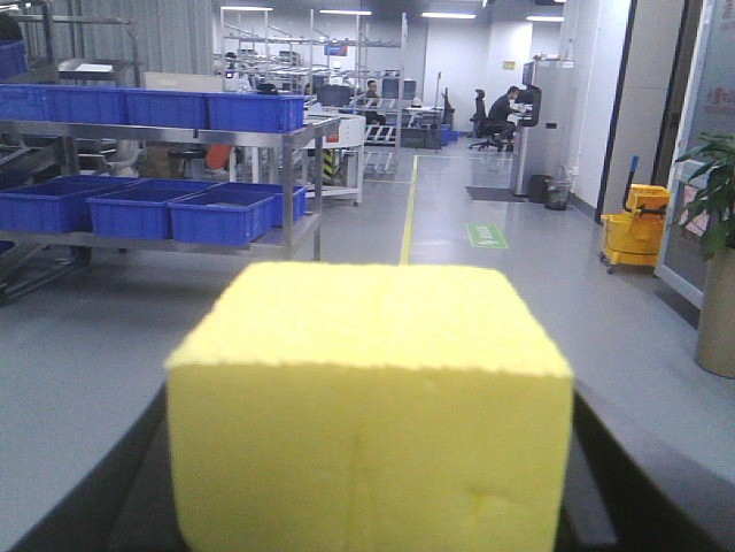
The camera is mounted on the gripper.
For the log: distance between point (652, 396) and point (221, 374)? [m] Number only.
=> 2.36
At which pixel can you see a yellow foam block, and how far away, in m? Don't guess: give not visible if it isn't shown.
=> (370, 403), 0.07 m
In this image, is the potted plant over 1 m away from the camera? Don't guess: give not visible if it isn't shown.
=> Yes
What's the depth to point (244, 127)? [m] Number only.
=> 2.47
